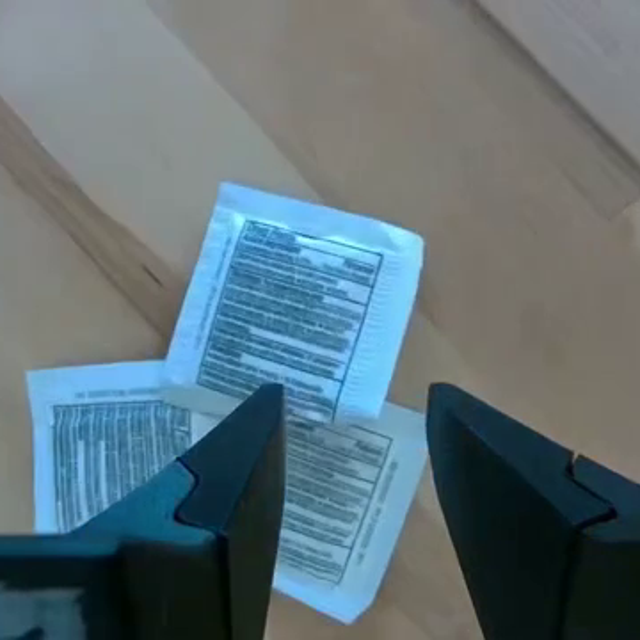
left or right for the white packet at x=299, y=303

Left

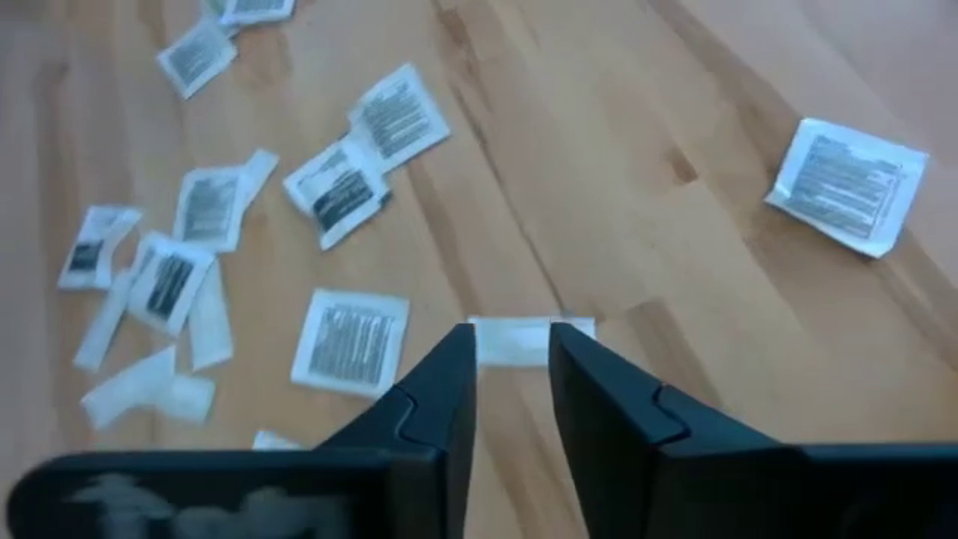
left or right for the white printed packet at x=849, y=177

Right

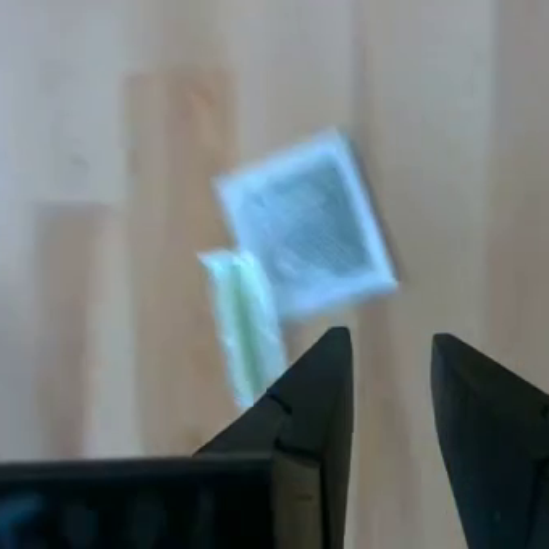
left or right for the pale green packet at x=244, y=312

Left

